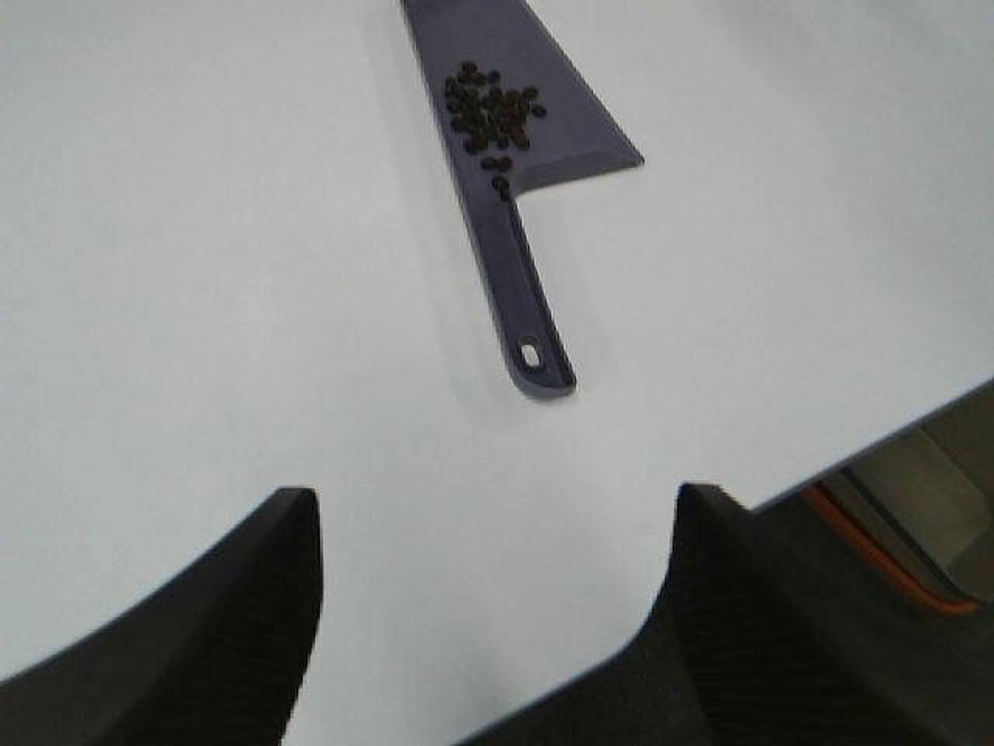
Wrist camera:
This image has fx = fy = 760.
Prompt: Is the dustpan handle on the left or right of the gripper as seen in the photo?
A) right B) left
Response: A)

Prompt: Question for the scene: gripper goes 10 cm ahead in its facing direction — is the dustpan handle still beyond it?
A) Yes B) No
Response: A)

